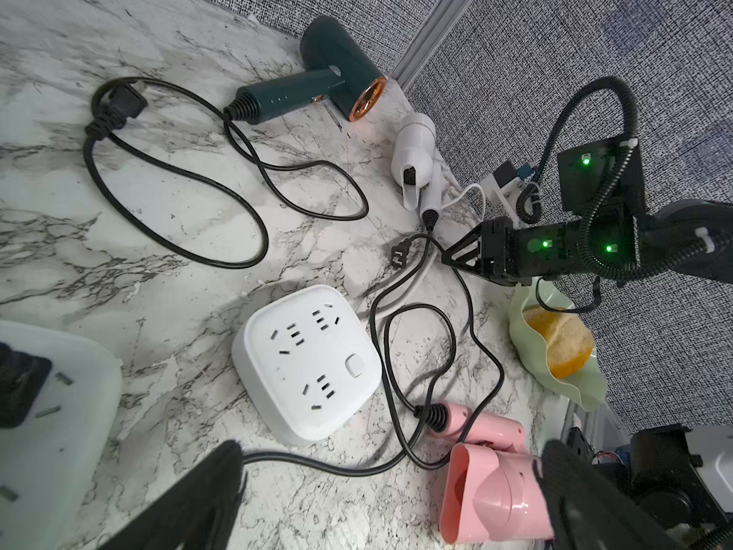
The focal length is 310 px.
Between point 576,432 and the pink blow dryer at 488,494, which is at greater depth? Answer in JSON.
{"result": "point 576,432"}

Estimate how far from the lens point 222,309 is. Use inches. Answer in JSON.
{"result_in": 9.1}

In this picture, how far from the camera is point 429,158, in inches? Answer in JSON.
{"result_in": 17.2}

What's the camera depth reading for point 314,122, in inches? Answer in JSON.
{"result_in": 16.0}

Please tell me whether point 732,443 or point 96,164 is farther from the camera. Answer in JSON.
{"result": "point 732,443"}

